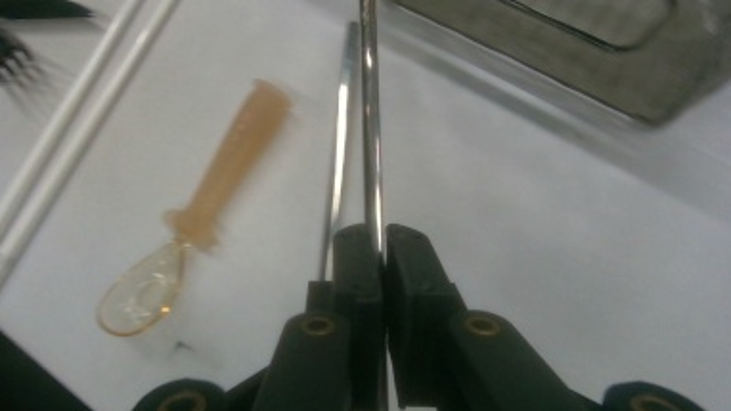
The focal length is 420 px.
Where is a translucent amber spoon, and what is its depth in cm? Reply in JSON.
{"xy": [138, 301], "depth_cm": 19.0}
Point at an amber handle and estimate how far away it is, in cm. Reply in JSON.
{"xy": [263, 111], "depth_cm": 18.6}
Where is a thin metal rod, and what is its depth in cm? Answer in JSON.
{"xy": [351, 52], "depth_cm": 20.6}
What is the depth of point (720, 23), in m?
0.131
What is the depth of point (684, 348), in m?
0.162
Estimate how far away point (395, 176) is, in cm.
19.1
